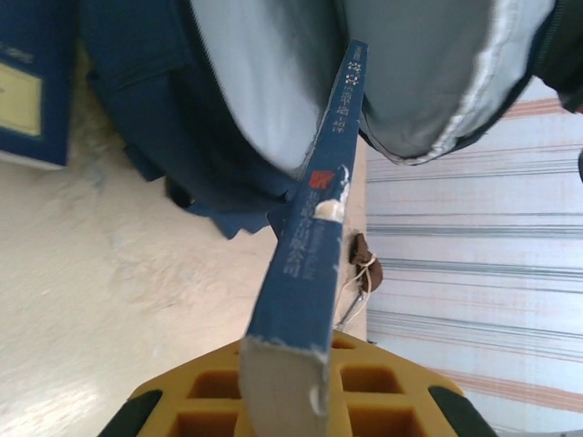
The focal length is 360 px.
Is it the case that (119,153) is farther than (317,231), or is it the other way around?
(119,153)

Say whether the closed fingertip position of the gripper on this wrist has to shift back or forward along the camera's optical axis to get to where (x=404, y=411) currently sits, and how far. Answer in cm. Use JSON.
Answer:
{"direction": "back", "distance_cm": 3.8}

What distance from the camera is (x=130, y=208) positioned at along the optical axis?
239 mm

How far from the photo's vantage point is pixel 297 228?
2.43 inches

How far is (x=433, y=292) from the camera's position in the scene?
0.724 m

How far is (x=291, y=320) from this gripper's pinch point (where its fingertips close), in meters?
0.050

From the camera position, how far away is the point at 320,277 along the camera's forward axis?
0.054 meters

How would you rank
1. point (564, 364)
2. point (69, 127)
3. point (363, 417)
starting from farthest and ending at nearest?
point (564, 364) > point (69, 127) > point (363, 417)

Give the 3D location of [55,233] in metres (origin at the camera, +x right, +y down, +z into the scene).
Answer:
(-0.130, 0.010, 0.196)

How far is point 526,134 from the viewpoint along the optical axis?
646mm

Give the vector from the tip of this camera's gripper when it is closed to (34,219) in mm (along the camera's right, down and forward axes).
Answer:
(-136, -32, 93)

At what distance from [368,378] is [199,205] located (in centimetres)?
23.7

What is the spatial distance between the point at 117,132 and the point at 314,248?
21.5 centimetres

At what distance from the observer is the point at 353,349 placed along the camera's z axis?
0.256 feet

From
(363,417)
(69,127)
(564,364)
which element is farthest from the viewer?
(564,364)

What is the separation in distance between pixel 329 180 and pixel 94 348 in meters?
0.211

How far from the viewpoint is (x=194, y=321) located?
0.292m

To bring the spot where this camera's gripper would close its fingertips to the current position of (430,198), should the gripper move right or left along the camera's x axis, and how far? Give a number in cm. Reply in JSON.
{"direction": "right", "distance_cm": 29.1}

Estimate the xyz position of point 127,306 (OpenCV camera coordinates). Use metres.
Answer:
(-0.108, 0.060, 0.237)

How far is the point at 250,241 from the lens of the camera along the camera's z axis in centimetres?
36.2

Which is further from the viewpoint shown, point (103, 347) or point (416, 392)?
point (103, 347)

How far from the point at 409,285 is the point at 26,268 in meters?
0.696

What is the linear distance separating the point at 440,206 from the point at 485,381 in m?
0.352

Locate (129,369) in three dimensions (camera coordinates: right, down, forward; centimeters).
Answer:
(-10.7, 10.3, 23.8)

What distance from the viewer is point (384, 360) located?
2.85 inches
